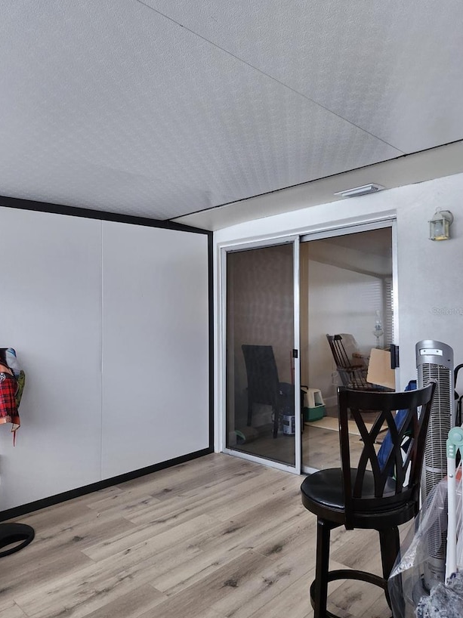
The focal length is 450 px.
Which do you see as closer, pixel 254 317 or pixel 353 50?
pixel 353 50

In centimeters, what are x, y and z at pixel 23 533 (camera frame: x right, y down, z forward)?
(-140, 151, 298)

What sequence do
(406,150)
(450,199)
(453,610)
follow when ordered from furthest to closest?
(450,199), (406,150), (453,610)

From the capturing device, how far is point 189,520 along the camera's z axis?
3.20 metres

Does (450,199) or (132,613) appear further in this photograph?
(450,199)

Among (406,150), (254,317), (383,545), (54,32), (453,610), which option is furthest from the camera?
(254,317)

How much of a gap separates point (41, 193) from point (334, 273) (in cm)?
239

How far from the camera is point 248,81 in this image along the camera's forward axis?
1.75 metres

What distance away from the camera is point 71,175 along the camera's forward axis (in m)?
2.84

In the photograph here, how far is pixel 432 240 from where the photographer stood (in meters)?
3.07

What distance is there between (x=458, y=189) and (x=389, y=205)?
489mm

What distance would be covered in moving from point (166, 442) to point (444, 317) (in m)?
2.69

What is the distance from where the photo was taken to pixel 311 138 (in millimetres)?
2335

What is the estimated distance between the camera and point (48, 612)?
7.28 ft

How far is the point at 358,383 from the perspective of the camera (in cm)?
357

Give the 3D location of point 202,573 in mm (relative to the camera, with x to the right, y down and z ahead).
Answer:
(-168, 1505, 2533)

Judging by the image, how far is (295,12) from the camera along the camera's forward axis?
1345mm

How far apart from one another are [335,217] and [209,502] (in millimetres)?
2488

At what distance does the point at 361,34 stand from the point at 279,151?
1.07 metres

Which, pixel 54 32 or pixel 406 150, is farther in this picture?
pixel 406 150

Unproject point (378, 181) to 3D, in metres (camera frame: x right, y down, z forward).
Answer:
(1.02, -0.89, 3.12)

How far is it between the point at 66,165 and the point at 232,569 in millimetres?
2551

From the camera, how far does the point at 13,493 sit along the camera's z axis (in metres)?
3.26
